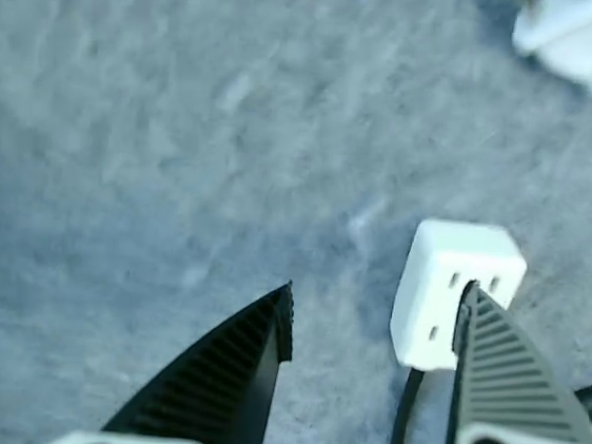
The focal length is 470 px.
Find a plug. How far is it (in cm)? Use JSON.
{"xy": [451, 255], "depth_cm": 14.0}
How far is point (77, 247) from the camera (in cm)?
14.5
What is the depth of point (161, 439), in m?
0.078
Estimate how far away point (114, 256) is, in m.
0.148
